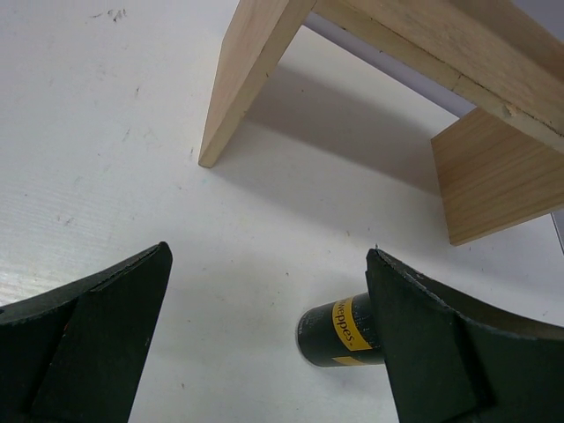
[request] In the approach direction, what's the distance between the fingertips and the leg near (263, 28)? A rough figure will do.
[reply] 18 cm
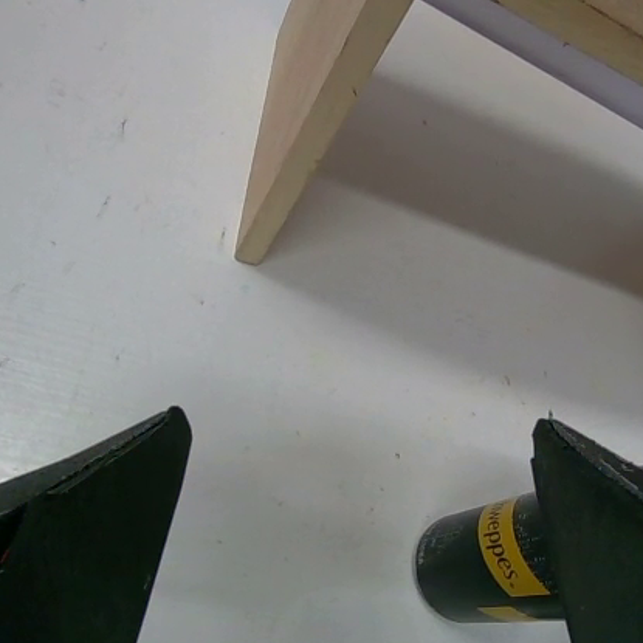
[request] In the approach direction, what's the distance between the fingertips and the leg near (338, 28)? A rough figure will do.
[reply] 17 cm
